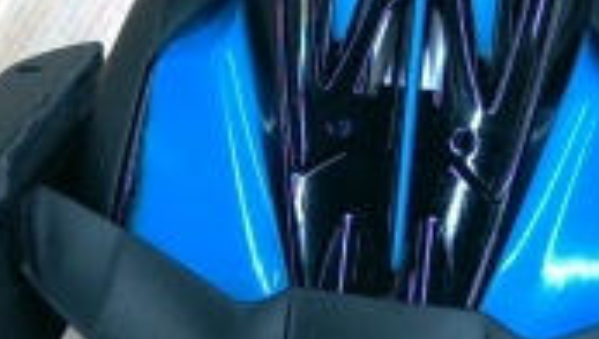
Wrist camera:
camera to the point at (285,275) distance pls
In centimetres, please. Somewhere near 7.5 centimetres.
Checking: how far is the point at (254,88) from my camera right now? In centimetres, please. Close to 8.2 centimetres.
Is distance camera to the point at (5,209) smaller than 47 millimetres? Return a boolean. False
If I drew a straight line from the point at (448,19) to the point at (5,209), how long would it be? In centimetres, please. Roughly 5.0 centimetres in a straight line.
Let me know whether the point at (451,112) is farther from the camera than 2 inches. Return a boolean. True
